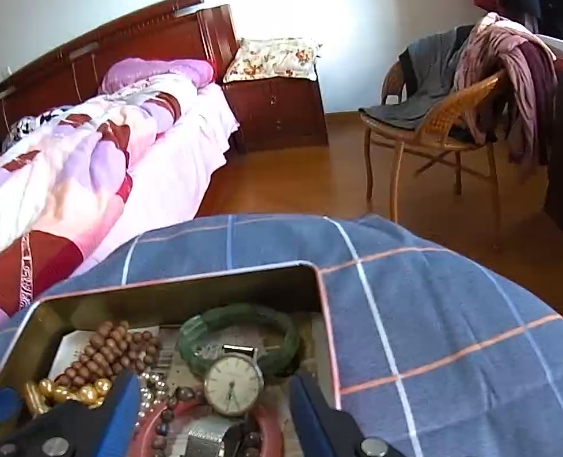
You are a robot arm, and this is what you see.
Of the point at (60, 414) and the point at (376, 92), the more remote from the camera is the point at (376, 92).
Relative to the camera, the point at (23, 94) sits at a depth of 2.02 meters.
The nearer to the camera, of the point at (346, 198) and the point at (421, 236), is the point at (421, 236).
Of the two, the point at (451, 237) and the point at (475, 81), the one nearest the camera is the point at (475, 81).
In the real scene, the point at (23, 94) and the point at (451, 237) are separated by 2.84 meters, point to point.
